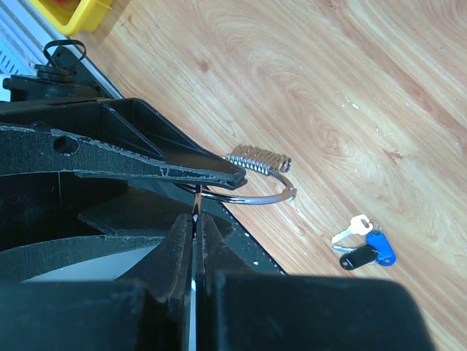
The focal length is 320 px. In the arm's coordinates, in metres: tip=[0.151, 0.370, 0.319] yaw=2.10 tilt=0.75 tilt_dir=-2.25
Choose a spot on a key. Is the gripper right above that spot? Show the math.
Key: pixel (357, 228)
Going straight down, the gripper lands at: (263, 151)
Error right in the image ≈ 0.122 m
Error up in the image ≈ -0.096 m
Image right, in the arm's axes = (cos(yaw), sin(yaw)) = (cos(2.10), sin(2.10)) = (-0.505, 0.863)
Image up, in the arm's axes = (-sin(yaw), cos(yaw)) = (-0.863, -0.505)
Move = error right × image right + error up × image up = 0.122 × (-0.505, 0.863) + (-0.096) × (-0.863, -0.505) = (0.021, 0.154) m
Target = tip + move = (0.151, 0.370) + (0.021, 0.154) = (0.172, 0.524) m
Distance to move = √(0.021² + 0.154²) = 0.155 m
Lined up (within 0.02 m)? 0.155 ≥ 0.02, so no
